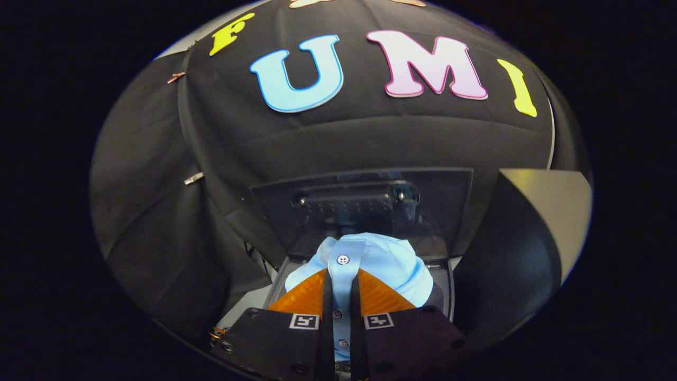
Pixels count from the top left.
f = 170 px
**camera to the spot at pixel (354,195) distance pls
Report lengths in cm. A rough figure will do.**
23

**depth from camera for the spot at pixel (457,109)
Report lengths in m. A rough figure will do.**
0.38

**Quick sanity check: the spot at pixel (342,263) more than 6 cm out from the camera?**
Yes.

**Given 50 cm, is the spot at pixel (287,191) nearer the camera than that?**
Yes.

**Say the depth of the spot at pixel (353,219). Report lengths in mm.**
252

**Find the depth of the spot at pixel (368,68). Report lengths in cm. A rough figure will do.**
36

